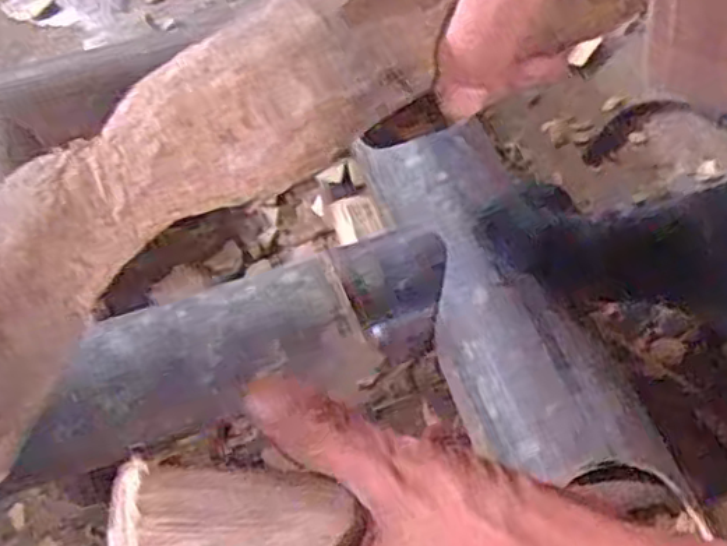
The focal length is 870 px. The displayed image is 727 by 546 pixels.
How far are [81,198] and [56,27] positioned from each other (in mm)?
537

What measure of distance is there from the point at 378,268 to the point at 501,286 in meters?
0.067

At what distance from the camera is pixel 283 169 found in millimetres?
270

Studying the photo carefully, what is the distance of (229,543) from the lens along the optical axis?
244 mm

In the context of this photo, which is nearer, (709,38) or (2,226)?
(2,226)

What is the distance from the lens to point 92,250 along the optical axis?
262mm

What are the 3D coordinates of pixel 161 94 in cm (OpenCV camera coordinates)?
(-6.0, -5.4, 26.4)

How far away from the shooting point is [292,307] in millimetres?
440

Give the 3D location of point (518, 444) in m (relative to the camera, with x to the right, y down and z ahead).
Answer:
(0.068, 0.076, 0.381)

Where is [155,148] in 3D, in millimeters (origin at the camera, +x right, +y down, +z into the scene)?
(-61, -37, 262)

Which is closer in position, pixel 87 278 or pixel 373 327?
pixel 87 278

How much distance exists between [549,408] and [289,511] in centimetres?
16.6

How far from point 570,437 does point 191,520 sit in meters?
0.191

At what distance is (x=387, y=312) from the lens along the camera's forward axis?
0.446 m

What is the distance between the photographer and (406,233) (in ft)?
1.525

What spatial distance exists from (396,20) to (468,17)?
0.022 meters

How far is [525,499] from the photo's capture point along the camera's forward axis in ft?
0.790

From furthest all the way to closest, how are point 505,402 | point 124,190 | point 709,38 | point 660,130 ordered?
point 660,130, point 709,38, point 505,402, point 124,190

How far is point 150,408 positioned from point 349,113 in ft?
0.725

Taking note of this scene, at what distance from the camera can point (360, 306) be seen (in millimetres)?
444

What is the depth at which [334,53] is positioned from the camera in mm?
259

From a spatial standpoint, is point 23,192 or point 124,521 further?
point 23,192

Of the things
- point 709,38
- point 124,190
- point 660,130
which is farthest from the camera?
point 660,130
